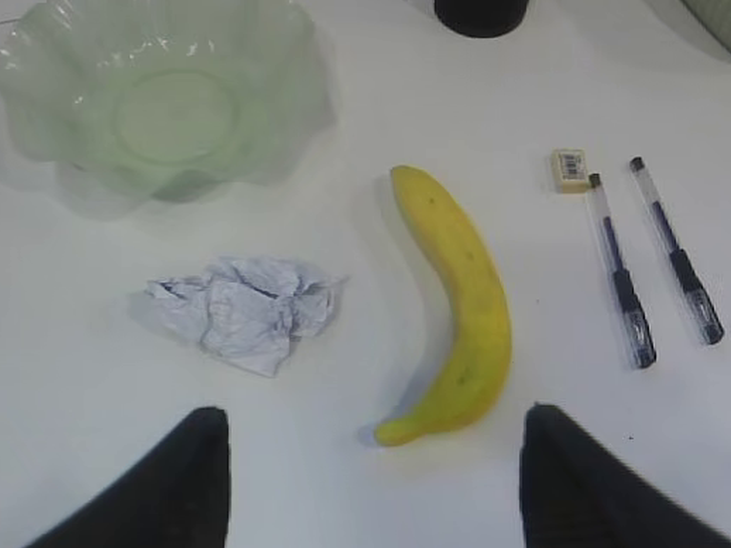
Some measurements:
Q: What's the camera depth reading for the surface at (665,366)? [inches] Tell me briefly.
A: It's roughly 17.4 inches from the lens.
Q: In terms of distance to the camera, which is greater: the surface at (600,451) or the banana at pixel (460,308)? Tell me briefly.
A: The banana at pixel (460,308) is the more distant one.
Q: Report the depth value at the surface at (548,175). [inches] Tell me briefly.
A: Somewhere near 20.2 inches.
Q: How far is the surface at (240,266) from me, looking through this camera? [inches] Tell me briefly.
A: The surface at (240,266) sits about 16.2 inches away.
Q: how far away is the surface at (171,403) from the camera in this shot
[inches] Tell me briefly.
A: Maybe 16.4 inches.
Q: How far back from the lens is the surface at (464,191)? [inches] Tell me briefly.
A: 19.8 inches, roughly.
Q: The surface at (161,366) is how far from the camera? [inches] Tell me briefly.
A: About 16.8 inches from the camera.
